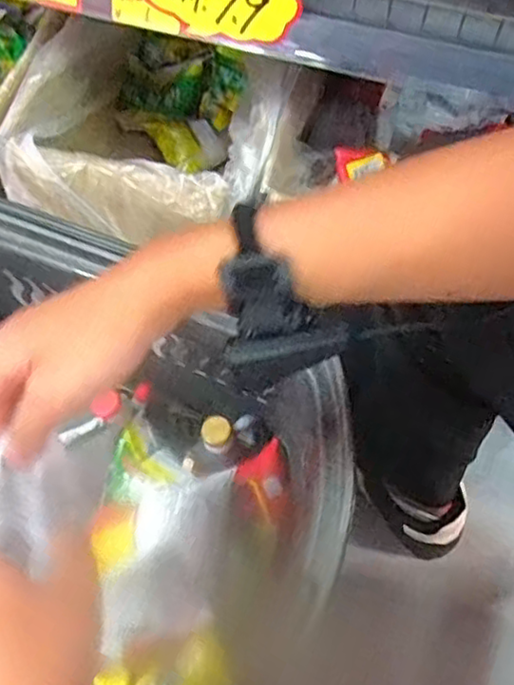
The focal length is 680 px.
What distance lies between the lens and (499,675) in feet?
2.619

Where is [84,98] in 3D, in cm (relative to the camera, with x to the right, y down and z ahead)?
(-19.0, -26.8, 72.7)

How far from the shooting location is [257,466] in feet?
2.199

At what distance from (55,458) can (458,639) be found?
2.045ft

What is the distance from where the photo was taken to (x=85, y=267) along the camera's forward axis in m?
0.585

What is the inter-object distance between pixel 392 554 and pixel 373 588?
0.153 feet

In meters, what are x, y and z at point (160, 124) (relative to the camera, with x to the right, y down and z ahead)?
(-0.124, -0.278, 0.846)

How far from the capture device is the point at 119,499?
2.161 feet

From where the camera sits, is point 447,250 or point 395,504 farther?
point 395,504

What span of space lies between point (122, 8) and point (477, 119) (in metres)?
0.420

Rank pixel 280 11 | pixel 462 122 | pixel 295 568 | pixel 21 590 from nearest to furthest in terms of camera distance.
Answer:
pixel 21 590, pixel 280 11, pixel 295 568, pixel 462 122

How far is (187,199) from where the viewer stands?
24.38 inches

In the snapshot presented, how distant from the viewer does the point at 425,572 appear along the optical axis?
0.847m

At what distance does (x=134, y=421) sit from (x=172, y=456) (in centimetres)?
5.3

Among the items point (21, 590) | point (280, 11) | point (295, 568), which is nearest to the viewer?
point (21, 590)

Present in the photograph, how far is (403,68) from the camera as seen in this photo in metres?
0.570

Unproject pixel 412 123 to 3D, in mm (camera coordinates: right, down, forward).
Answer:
(192, -270, 812)

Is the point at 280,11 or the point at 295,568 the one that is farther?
the point at 295,568

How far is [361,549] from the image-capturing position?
2.801 ft

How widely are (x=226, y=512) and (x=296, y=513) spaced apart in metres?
0.070

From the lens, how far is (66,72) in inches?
27.33

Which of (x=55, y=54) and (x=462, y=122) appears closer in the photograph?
(x=55, y=54)

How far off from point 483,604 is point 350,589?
0.524 feet
